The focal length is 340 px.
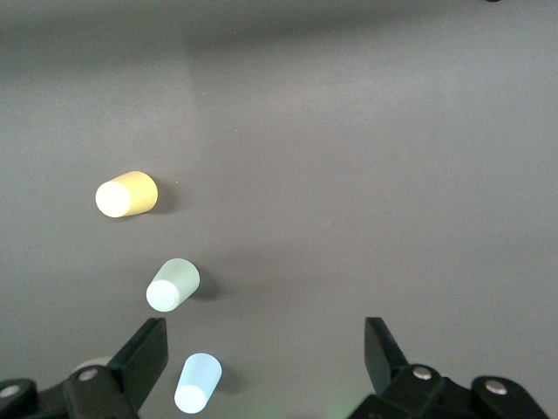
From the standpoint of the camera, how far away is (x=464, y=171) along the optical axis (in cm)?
57.7

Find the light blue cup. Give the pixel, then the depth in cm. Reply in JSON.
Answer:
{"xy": [198, 382], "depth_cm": 59.7}

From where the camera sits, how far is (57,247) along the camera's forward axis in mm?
632

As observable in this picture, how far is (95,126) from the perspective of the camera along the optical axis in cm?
58.4

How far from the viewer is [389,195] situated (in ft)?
1.94

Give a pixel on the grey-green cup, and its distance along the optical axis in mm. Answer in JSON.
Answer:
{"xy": [173, 285], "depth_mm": 548}

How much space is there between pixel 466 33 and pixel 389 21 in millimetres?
126

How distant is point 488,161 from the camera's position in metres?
0.57

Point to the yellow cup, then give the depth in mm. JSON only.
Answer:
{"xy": [126, 194], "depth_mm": 524}

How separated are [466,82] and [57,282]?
0.82 meters

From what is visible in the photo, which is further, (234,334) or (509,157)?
(234,334)

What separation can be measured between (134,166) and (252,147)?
21.3cm

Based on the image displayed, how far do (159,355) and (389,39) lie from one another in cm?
56.7

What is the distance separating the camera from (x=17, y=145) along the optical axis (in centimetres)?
59.6

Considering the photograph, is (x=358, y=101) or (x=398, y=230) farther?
(x=398, y=230)

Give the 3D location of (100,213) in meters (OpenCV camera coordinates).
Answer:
(-0.332, 0.005, 0.616)

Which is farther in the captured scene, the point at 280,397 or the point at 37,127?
the point at 280,397

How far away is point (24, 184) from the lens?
61.0cm

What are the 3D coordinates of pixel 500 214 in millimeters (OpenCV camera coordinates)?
(387, 6, 590)

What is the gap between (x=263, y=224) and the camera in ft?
2.00
